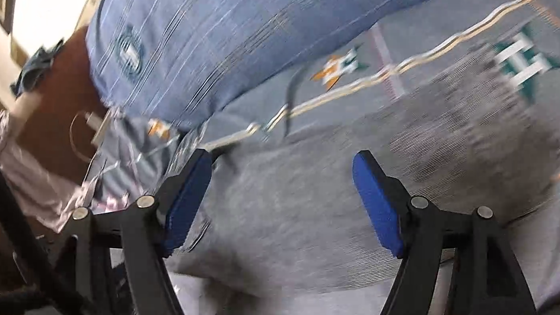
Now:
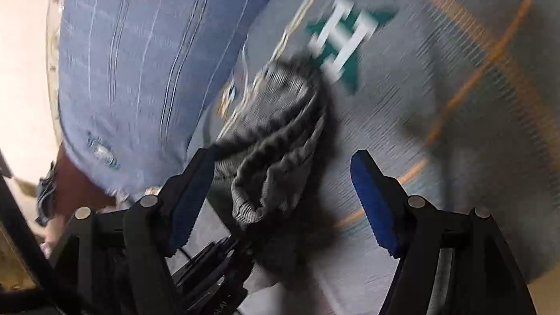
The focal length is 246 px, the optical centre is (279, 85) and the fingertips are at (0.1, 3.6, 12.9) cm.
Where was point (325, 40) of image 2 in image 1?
[505, 59]
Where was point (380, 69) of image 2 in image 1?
[551, 96]
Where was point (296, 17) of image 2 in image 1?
[470, 30]
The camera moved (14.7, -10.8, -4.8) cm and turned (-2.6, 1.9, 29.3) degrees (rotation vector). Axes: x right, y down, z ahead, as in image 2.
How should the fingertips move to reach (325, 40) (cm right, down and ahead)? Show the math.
Match in image 1: (505, 59)
Lens distortion: too large to triangulate
Estimated depth: about 23.2 cm
Right of the camera: about 4.5 cm
Down from the camera: about -4.4 cm
Offset = (right, down, depth) - fingertips = (4.5, -4.4, 23.2) - (0.1, 3.6, 12.9) = (4.4, -8.0, 10.3) cm
Between the fingers? no
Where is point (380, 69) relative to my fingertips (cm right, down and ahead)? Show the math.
Match in image 1: (551, 96)
Lens distortion: too large to triangulate
Estimated depth: about 17.3 cm
Right of the camera: about 7.6 cm
Down from the camera: about -1.2 cm
Offset = (right, down, depth) - fingertips = (7.6, -1.2, 17.3) - (0.1, 3.6, 12.9) = (7.5, -4.8, 4.4) cm
Between the fingers? no
